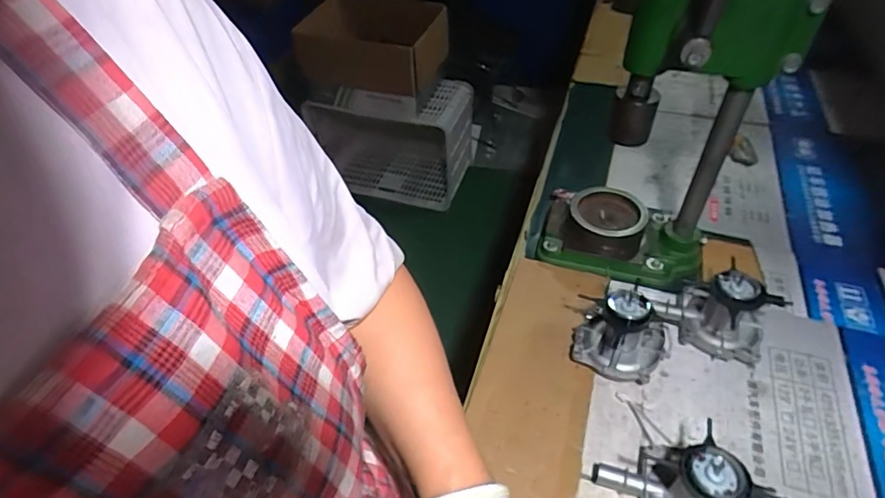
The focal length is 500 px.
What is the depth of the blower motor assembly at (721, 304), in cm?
69.8
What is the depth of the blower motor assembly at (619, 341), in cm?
68.2
